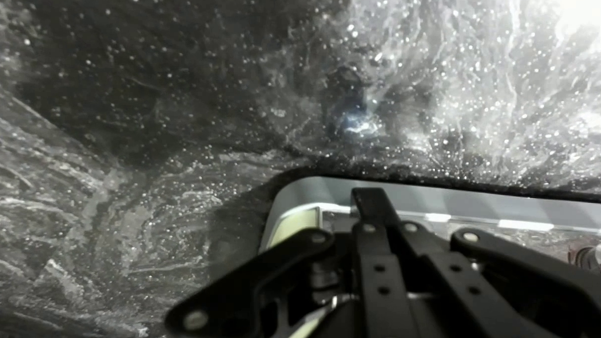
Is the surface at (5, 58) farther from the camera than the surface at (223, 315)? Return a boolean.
True
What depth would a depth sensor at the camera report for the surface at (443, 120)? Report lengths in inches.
Estimated at 7.1 inches.
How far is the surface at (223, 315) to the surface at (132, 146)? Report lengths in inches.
About 5.3 inches, straight-line.
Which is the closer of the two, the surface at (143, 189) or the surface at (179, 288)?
The closer one is the surface at (143, 189).
